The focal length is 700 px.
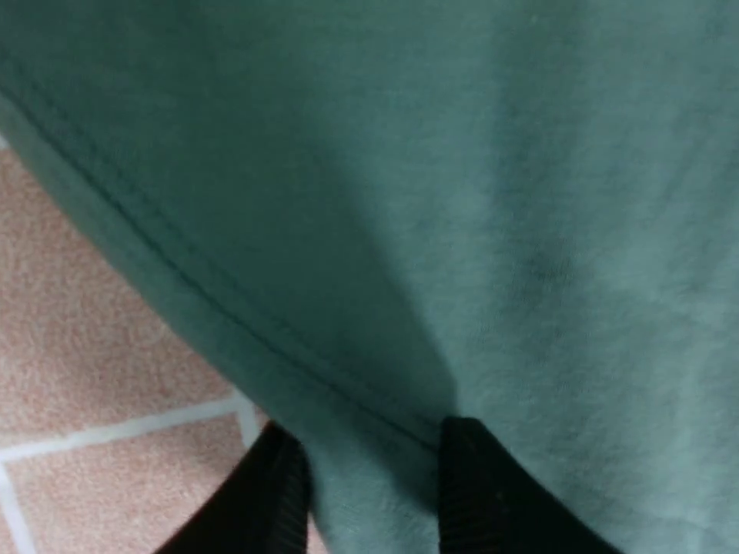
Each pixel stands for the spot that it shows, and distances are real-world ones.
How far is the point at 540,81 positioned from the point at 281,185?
0.041m

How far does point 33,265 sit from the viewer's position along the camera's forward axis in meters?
0.104

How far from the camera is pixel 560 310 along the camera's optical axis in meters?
0.117

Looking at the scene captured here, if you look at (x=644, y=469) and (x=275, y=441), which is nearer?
(x=275, y=441)

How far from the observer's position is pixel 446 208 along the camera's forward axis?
10.8 cm

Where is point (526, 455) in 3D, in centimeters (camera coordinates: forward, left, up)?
(12.5, -2.8, -3.2)

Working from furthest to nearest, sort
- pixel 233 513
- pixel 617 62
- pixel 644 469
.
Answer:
pixel 644 469 > pixel 617 62 > pixel 233 513

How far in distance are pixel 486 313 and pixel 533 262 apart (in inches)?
0.44

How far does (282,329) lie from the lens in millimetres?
107

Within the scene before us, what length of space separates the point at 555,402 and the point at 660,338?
0.072 ft

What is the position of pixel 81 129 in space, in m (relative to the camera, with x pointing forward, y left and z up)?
(0.093, 0.038, 0.020)

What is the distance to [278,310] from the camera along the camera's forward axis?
10.6cm

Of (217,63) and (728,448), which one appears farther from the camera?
(728,448)

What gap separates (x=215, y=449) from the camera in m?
0.123

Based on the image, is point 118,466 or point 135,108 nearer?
point 135,108

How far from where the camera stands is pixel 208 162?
98 millimetres

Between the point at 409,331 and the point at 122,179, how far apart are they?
0.161 ft

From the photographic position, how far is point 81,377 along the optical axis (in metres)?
0.112

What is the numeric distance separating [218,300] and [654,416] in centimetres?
8.2

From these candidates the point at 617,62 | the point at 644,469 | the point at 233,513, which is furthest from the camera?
the point at 644,469

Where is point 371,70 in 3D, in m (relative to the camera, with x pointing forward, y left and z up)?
(0.098, 0.000, 0.029)

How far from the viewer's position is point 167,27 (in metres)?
0.091
